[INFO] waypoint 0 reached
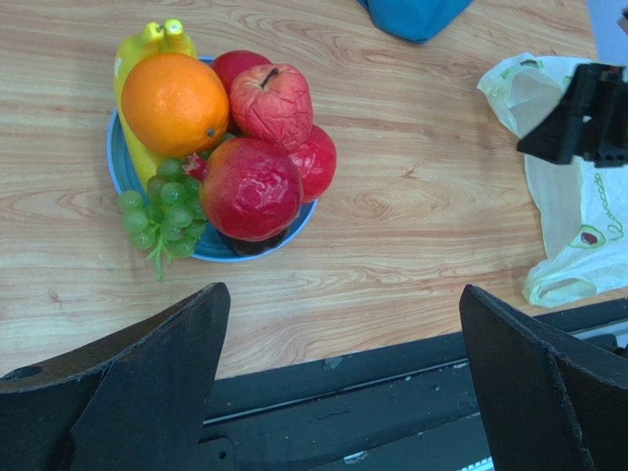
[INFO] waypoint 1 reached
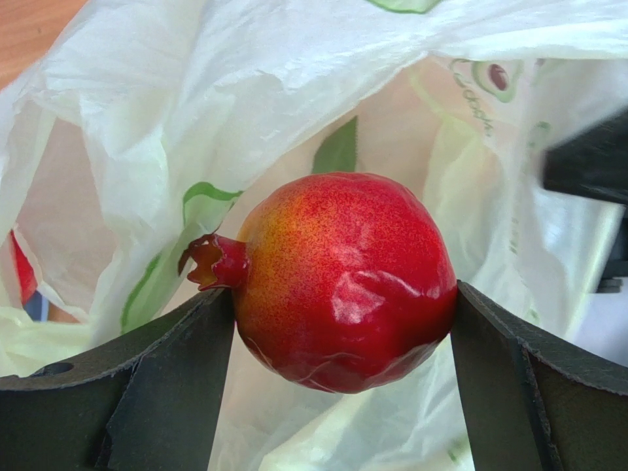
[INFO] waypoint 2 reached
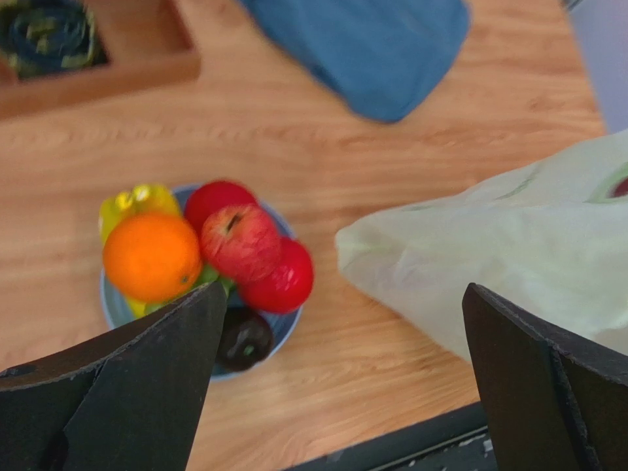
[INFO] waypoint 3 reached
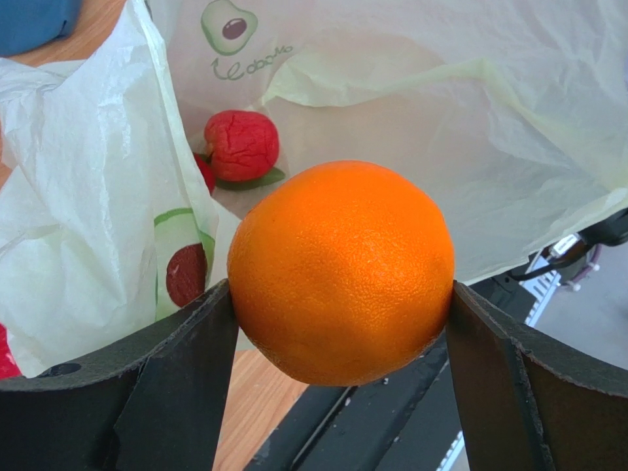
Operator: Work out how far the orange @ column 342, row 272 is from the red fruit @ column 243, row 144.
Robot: 28.6 centimeters
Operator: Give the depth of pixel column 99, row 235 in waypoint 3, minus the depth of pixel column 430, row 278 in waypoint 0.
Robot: -37.8 centimeters
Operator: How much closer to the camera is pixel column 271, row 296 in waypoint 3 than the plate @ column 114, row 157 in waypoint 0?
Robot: 25.1 centimeters
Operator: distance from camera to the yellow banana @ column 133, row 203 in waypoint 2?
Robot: 34.6 centimeters
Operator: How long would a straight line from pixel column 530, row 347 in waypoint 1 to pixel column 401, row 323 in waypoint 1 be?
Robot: 3.2 centimeters
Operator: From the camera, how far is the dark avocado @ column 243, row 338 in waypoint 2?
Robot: 39.7 centimeters
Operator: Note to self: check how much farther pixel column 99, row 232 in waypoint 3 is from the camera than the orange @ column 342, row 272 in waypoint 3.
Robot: 2.7 centimeters
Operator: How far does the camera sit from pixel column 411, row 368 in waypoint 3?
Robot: 42.7 centimeters
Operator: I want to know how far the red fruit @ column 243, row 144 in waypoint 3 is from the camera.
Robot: 37.4 centimeters
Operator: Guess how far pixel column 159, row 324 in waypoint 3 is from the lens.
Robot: 10.5 centimeters
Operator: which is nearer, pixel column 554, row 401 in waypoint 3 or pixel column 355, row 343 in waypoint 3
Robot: pixel column 554, row 401 in waypoint 3
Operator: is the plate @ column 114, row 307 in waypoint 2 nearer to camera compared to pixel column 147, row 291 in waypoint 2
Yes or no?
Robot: no
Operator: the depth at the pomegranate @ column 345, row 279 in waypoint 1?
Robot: 10.6 centimeters
